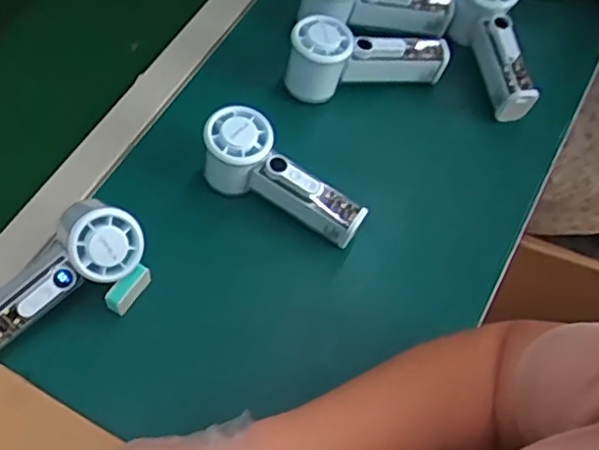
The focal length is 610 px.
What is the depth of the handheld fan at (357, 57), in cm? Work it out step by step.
Opposite edges: (289, 54), (441, 77)
Physical size ~ 14.9 cm
Apparent size = sqrt((441 - 289)**2 + (77 - 54)**2) = 154 px
Distance = focal length * physical size / apparent size = 610 * 14.9 / 154 = 59.0 cm
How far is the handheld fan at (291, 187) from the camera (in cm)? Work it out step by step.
Opposite edges: (205, 122), (345, 247)
Physical size ~ 16.2 cm
Apparent size = sqrt((345 - 205)**2 + (247 - 122)**2) = 188 px
Distance = focal length * physical size / apparent size = 610 * 16.2 / 188 = 52.6 cm
